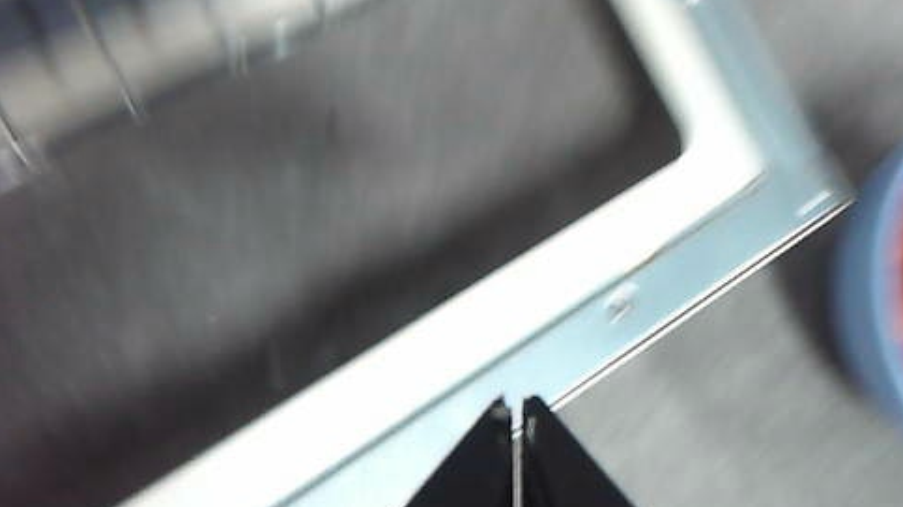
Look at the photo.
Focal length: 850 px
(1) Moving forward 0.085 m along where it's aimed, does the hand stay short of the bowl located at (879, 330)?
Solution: yes
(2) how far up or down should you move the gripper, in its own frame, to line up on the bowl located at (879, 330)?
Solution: down 0.056 m
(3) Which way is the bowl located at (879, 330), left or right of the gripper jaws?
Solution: right
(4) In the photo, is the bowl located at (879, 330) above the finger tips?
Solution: yes
